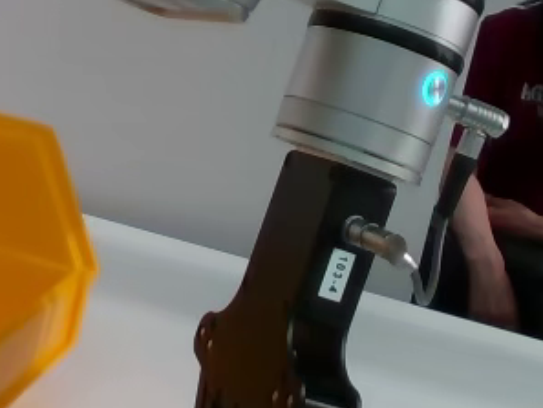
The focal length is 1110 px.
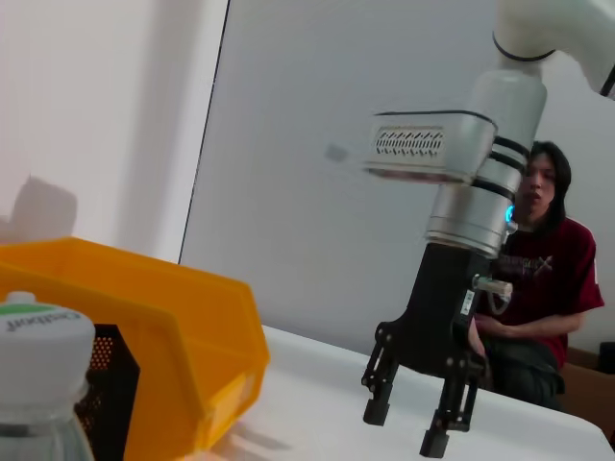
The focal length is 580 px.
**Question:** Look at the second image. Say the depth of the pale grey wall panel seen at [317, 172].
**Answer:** ~83.9 cm

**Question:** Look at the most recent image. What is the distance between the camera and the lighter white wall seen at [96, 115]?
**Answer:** ~62.9 cm

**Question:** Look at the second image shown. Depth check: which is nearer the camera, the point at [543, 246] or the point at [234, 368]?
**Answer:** the point at [234, 368]

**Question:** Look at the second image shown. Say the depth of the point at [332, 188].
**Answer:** ~83.6 cm

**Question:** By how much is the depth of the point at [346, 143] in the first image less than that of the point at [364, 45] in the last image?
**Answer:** 41.9 cm

